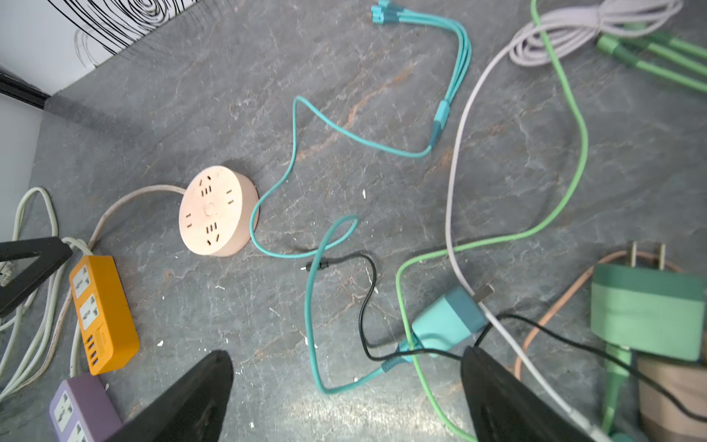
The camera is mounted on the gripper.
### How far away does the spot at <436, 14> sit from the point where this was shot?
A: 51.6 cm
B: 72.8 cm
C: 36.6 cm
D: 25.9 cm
D

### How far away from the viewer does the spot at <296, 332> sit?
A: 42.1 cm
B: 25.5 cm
B

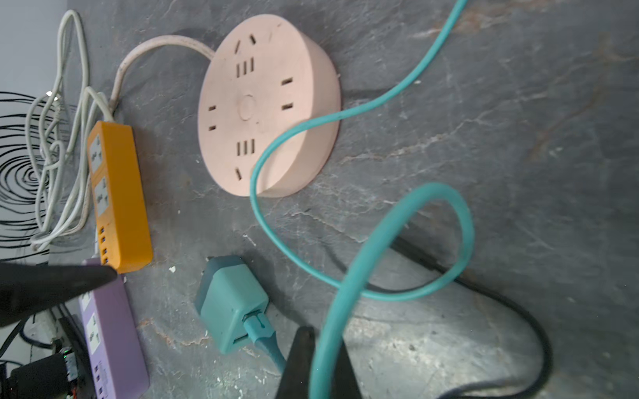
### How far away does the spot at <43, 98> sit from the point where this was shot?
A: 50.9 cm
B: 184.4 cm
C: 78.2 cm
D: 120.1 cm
A

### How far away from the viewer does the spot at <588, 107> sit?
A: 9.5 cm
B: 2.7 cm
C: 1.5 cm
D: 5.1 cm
A

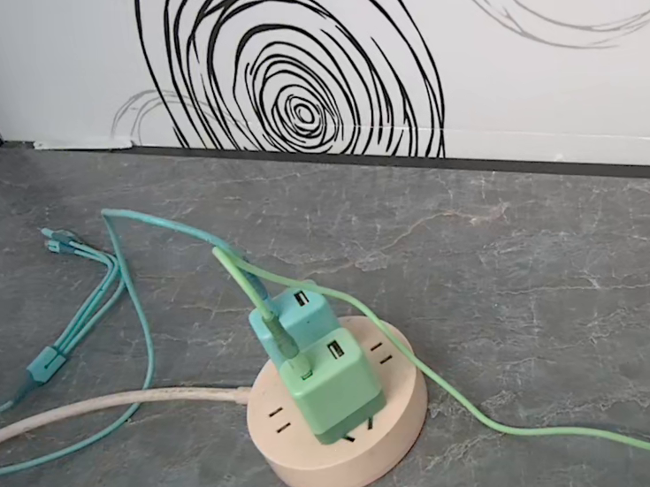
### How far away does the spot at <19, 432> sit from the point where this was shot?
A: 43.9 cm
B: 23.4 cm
A

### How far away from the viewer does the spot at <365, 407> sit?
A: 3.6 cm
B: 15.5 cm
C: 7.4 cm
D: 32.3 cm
D

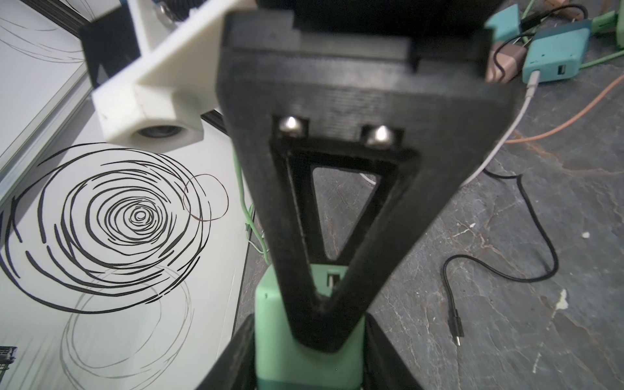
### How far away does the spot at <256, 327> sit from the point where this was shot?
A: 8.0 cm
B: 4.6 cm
A

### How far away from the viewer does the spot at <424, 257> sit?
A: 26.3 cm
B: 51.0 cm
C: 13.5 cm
A

